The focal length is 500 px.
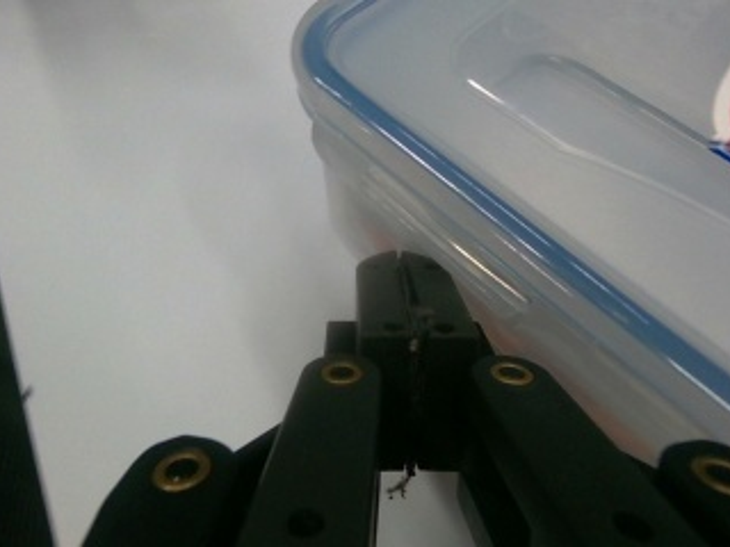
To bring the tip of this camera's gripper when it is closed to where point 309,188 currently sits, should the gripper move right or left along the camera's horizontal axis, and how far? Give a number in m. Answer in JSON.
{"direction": "left", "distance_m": 0.023}

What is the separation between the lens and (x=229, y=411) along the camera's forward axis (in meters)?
0.129

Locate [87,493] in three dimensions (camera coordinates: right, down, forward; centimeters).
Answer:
(-6.9, 5.4, 12.0)

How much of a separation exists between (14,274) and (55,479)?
0.064 m

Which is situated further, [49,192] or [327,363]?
[49,192]

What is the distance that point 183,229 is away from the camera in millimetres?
153

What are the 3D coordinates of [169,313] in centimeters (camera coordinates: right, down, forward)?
(-5.6, 1.2, 14.1)

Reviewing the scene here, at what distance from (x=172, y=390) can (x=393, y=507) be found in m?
0.065

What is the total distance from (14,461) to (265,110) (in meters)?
0.157

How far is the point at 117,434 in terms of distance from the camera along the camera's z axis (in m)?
0.126

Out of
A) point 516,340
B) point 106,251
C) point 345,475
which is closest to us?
point 345,475

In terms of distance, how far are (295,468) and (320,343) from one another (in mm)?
83

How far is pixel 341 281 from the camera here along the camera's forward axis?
147 mm

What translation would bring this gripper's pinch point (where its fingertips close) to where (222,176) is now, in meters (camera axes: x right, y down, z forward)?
(-0.052, -0.038, 0.050)

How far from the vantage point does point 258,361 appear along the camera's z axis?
13.6cm

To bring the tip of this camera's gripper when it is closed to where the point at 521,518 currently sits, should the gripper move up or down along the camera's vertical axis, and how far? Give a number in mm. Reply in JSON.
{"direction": "down", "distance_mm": 22}

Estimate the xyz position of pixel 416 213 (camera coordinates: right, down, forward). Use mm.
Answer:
(12, -15, 120)

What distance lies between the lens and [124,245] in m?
0.150

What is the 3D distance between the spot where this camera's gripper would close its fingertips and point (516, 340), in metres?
0.034

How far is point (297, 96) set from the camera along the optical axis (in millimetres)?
179

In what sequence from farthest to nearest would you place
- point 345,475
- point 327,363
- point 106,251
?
1. point 106,251
2. point 327,363
3. point 345,475

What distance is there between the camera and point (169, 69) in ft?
0.600

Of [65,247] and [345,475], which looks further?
[65,247]

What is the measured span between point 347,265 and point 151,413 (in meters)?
0.068

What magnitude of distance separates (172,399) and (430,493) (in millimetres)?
70

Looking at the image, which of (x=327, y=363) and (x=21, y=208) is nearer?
(x=327, y=363)

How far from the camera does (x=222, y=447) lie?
60 mm
